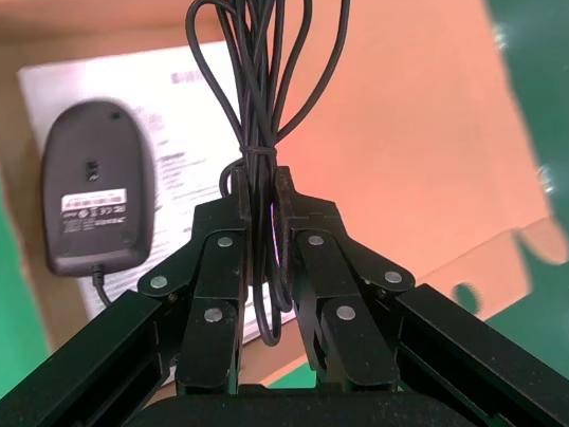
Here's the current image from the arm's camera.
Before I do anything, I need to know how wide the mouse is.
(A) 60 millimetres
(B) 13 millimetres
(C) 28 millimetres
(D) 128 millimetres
A
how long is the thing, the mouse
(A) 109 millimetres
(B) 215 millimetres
A
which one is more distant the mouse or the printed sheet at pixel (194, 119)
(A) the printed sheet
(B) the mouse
A
